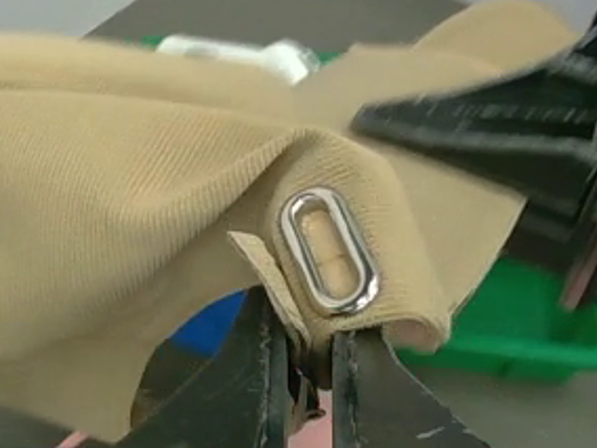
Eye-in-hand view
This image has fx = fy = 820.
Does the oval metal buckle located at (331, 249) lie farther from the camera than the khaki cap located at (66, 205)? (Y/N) N.
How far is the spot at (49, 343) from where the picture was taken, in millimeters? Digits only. 163
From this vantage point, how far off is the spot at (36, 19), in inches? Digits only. 27.9
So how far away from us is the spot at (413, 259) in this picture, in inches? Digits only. 5.0
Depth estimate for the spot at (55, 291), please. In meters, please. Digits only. 0.152
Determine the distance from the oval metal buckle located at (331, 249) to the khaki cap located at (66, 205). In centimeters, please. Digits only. 5.4
